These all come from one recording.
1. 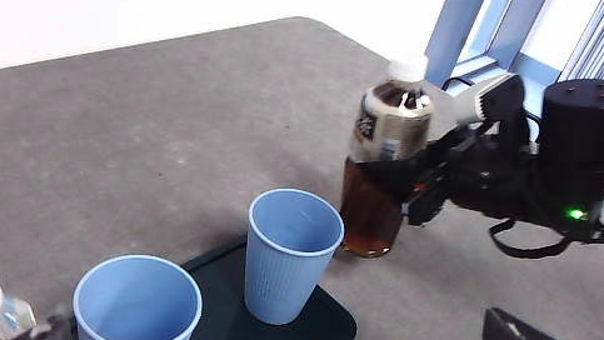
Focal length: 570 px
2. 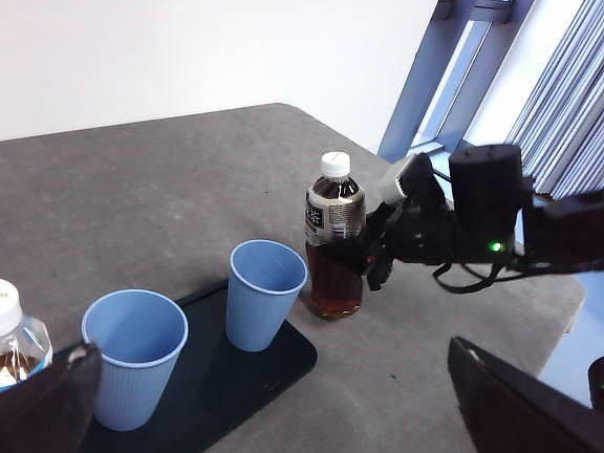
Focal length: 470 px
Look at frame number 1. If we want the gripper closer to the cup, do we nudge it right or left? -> left
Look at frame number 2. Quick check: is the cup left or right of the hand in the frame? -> left
